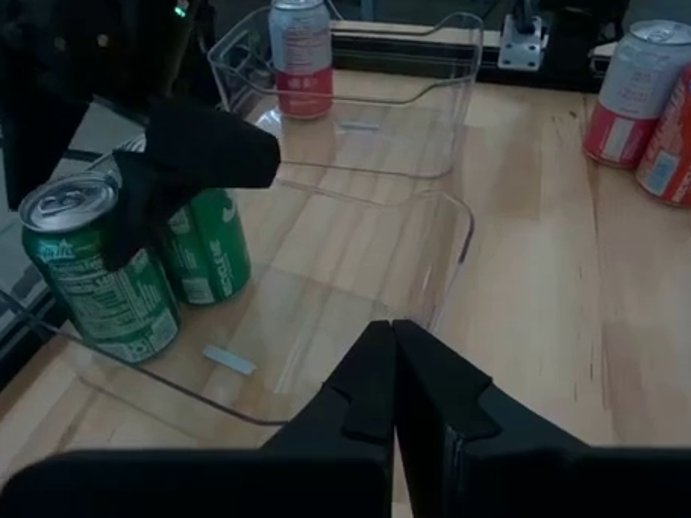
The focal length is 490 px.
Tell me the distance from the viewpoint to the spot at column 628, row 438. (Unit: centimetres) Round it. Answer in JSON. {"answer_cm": 29}
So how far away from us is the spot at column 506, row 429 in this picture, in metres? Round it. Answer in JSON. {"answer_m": 0.06}
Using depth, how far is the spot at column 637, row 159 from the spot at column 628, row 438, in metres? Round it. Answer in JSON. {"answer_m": 0.29}
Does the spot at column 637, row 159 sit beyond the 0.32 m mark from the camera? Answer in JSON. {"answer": true}
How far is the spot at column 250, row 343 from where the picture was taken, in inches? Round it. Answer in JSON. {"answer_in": 14}
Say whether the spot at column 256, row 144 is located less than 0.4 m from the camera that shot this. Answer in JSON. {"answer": true}
